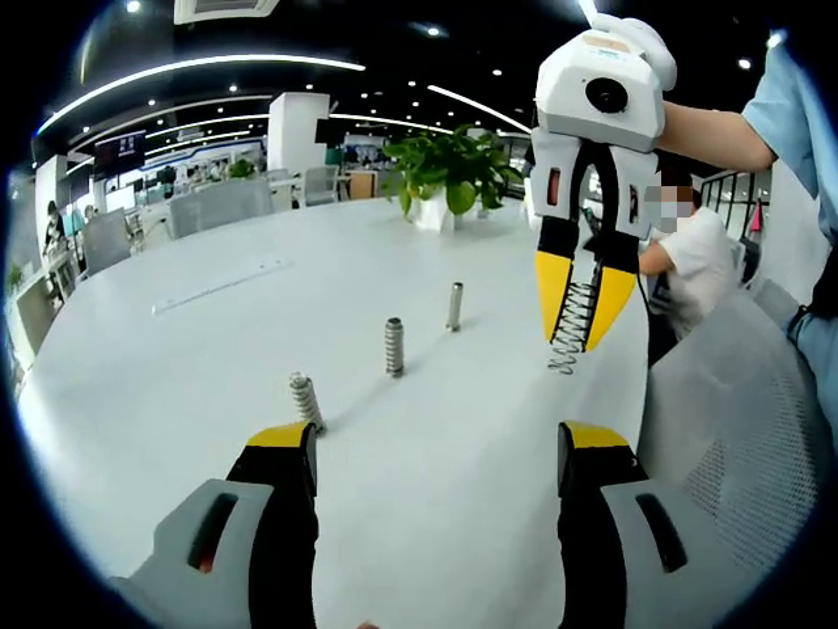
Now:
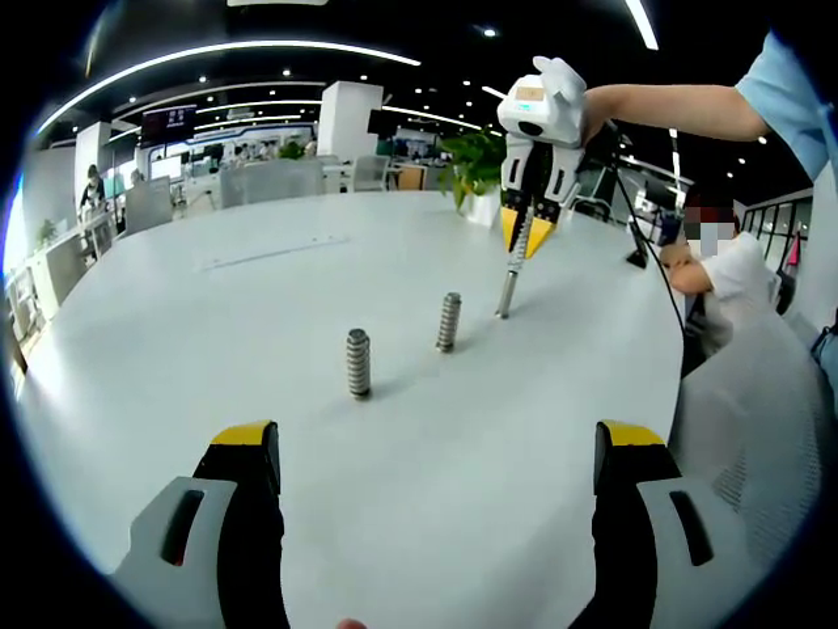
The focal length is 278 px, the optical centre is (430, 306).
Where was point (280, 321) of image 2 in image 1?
[237, 361]
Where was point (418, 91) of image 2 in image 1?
[364, 95]
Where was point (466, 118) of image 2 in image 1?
[414, 119]
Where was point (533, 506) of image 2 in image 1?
[497, 521]
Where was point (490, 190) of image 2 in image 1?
[436, 194]
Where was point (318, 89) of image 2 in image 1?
[265, 103]
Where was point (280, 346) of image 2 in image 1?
[239, 387]
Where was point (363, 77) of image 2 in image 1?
[309, 87]
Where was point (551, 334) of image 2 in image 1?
[505, 341]
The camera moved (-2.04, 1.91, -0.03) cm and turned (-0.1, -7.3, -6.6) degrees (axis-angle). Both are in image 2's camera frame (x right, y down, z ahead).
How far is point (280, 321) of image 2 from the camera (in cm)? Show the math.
Match in image 1: (237, 361)
Lens distortion: too large to triangulate
Estimated depth ≈ 26.7 cm
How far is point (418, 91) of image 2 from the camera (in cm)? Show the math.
Match in image 1: (364, 95)
Lens distortion: too large to triangulate
Estimated depth ≈ 470.3 cm
